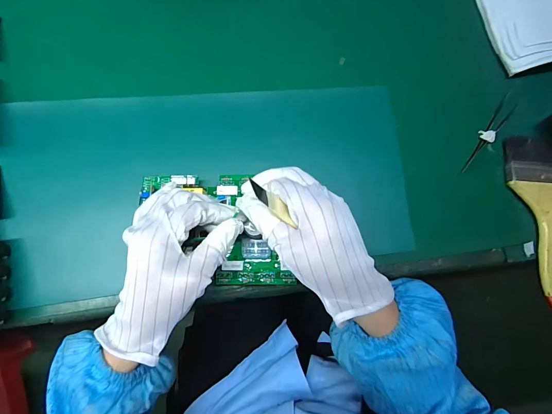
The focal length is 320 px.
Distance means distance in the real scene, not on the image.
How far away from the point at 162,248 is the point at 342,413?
27.7 cm

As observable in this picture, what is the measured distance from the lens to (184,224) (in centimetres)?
25.5

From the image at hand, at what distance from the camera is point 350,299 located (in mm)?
246

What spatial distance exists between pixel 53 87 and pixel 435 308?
0.53 m

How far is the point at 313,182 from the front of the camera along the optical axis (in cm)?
27.7

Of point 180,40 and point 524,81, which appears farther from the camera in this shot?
point 180,40

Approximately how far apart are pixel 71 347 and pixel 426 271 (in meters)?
0.38

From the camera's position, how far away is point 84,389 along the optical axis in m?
0.24

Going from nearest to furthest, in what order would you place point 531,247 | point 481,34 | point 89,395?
point 89,395, point 531,247, point 481,34

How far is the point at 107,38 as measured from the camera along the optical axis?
0.47 meters

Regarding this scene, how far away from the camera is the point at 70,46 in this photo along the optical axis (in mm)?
444

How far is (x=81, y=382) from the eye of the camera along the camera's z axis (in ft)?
0.80

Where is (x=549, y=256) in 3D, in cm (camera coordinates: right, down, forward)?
(33.3, 6.0, 39.4)

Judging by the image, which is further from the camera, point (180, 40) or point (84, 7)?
point (180, 40)

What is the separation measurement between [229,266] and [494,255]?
0.33 metres

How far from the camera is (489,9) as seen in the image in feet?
1.48

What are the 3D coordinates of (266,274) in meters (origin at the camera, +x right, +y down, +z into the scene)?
(-0.009, 0.070, 0.335)

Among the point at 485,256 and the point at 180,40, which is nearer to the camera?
the point at 485,256

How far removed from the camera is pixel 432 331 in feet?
0.88

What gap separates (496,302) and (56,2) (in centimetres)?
147.3

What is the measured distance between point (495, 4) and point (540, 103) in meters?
0.15

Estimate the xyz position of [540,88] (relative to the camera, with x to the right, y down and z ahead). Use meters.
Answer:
(0.356, -0.159, 0.435)

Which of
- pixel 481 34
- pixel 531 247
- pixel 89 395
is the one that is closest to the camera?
pixel 89 395
